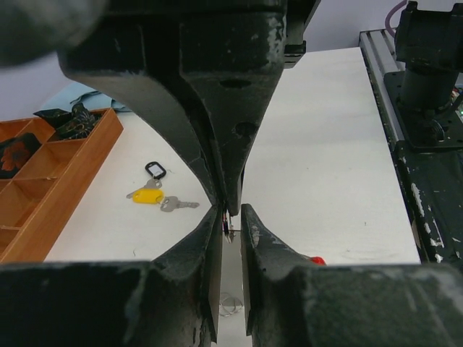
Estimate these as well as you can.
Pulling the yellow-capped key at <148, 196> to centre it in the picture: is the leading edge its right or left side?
right
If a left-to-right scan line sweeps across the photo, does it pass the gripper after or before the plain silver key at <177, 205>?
after
